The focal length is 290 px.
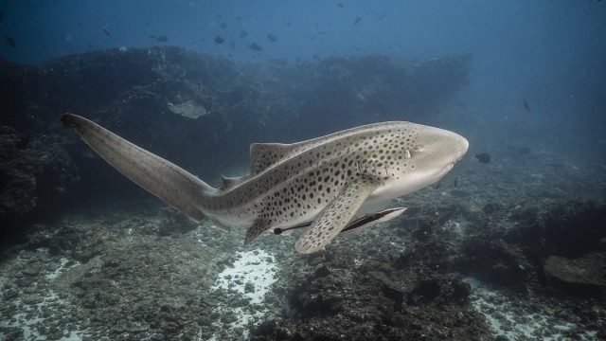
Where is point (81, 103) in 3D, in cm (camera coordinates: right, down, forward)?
(-1408, -425, 1862)

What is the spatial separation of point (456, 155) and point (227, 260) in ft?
28.8

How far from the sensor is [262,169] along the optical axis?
12.2 feet

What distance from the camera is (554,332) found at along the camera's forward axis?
6.83 m

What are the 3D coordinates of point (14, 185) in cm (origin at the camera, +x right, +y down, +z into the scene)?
(-966, 49, 980)

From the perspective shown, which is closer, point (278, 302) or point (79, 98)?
point (278, 302)

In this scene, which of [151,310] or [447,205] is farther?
[447,205]

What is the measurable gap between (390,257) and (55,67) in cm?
2328

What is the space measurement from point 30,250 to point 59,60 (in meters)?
16.5

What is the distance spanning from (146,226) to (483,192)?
18743 millimetres

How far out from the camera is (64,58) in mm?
20359

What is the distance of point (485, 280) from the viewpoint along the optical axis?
29.6ft

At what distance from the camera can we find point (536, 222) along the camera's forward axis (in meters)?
10.7

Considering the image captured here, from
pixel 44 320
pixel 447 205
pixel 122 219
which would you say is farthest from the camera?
pixel 447 205

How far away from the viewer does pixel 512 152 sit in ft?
106

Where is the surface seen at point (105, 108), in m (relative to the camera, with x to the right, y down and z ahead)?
(-11.68, -3.67, 17.30)

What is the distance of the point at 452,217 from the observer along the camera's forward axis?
43.9 ft

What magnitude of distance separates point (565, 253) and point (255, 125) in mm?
18951

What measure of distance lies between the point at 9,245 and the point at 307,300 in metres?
10.0

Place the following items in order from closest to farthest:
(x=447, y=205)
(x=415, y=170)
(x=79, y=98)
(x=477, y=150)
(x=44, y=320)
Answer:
1. (x=415, y=170)
2. (x=44, y=320)
3. (x=447, y=205)
4. (x=79, y=98)
5. (x=477, y=150)

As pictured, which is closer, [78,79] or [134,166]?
[134,166]

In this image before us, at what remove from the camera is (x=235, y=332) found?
6941 mm

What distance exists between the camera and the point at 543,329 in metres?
6.98
